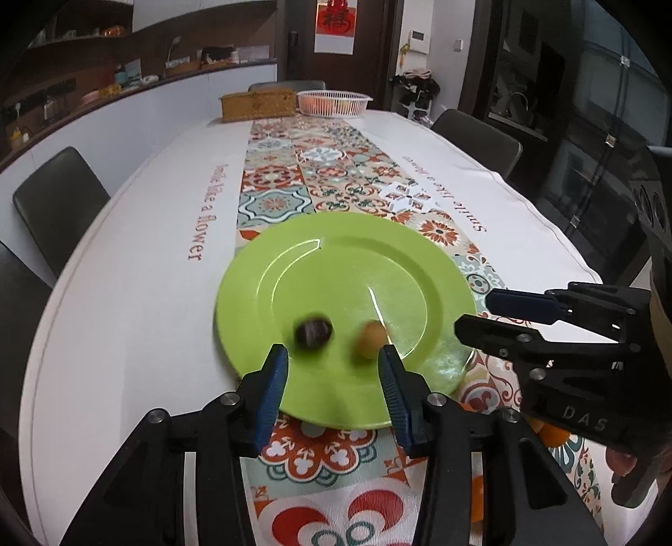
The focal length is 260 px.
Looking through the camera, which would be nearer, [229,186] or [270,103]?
[229,186]

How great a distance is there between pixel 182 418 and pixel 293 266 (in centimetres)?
18.2

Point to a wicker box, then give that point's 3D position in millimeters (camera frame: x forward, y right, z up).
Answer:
[258, 105], at (673, -243, 590)

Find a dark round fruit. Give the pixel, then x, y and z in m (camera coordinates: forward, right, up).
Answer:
(313,332), at (0.174, -0.013, -0.032)

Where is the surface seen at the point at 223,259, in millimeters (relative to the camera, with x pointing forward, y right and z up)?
(251, -114, 27)

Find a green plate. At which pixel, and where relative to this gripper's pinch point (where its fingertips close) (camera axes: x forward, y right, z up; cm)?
[345,273], offset (10.9, 1.1, 4.6)

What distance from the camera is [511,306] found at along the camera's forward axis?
0.456 feet

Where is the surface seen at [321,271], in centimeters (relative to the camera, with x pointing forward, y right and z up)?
(23.9, -1.1, 1.3)

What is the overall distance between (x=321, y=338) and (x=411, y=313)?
3.34 inches

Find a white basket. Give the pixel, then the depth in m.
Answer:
[334, 103], 0.704 m

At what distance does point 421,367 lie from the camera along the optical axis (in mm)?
173

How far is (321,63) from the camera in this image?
155.3 cm

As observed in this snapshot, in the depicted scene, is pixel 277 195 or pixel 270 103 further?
pixel 270 103

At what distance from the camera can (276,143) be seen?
1.673 ft

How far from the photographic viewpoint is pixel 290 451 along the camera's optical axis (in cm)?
14.0

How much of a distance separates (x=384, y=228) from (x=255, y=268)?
0.141 meters

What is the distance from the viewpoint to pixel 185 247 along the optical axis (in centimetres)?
26.3

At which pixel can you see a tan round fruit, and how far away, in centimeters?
(372,336), 17.9 centimeters

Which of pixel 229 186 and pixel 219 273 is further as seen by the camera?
pixel 229 186

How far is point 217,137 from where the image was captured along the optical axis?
1.866ft

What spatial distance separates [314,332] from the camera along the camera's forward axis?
0.174 m

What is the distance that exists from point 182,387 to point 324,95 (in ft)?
3.506
